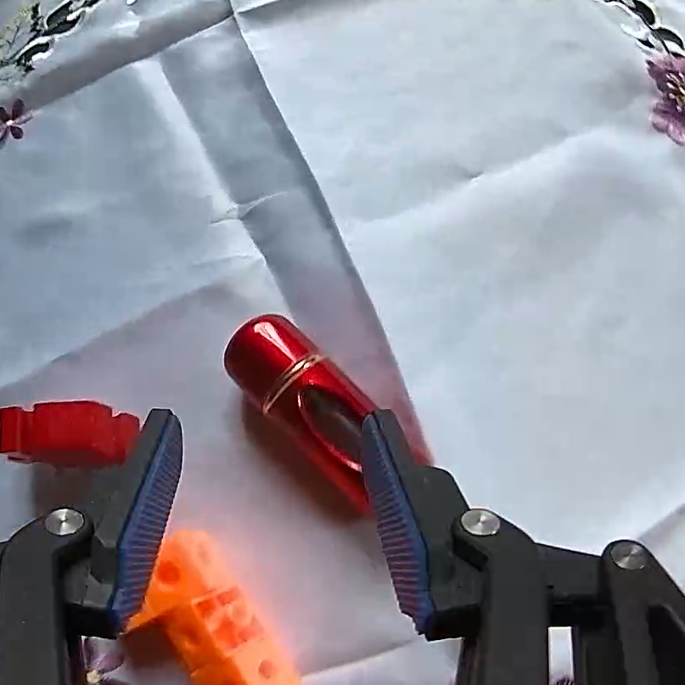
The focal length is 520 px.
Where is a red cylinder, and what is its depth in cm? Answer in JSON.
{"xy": [300, 395], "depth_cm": 14.8}
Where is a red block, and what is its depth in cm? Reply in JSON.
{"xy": [62, 433], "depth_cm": 14.6}
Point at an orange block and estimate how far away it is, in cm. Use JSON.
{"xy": [223, 641], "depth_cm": 11.9}
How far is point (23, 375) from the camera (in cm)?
19.0
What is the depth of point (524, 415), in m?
0.151
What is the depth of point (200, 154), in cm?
21.8
